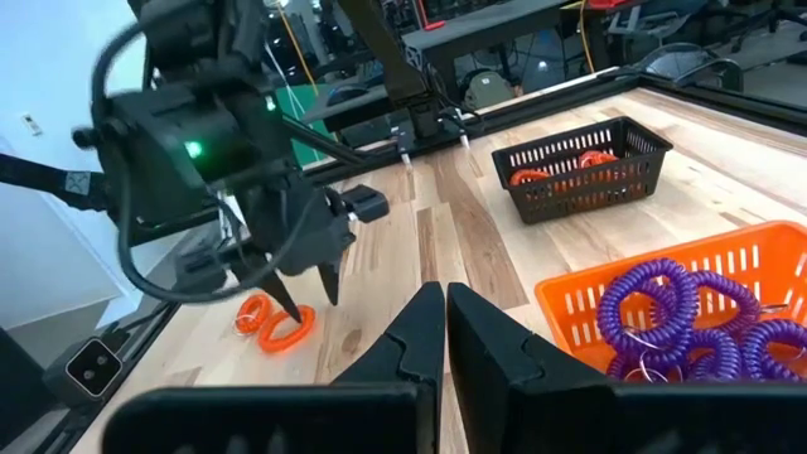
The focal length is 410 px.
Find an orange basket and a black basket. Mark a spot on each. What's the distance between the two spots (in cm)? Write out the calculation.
Orange basket: at (754, 254), depth ≈ 24.4 cm
Black basket: at (581, 189), depth ≈ 40.0 cm
Offset in the image plane ≈ 6.6 cm
Depth offset = 40.0 − 24.4 = 15.6 cm
Distance = √(offset in the image plane² + depth offset²) = √(6.6² + 15.6²) = 16.9 cm
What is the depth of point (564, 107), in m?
0.717
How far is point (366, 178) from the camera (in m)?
0.724
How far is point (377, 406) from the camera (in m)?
0.034
